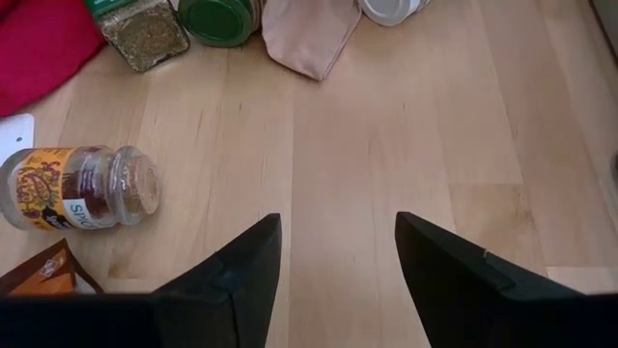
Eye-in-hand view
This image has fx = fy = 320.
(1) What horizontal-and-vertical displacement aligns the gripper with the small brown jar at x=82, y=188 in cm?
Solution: Left by 11.2 cm and up by 0.1 cm.
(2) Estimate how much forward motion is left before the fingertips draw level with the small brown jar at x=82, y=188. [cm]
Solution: 3.2 cm.
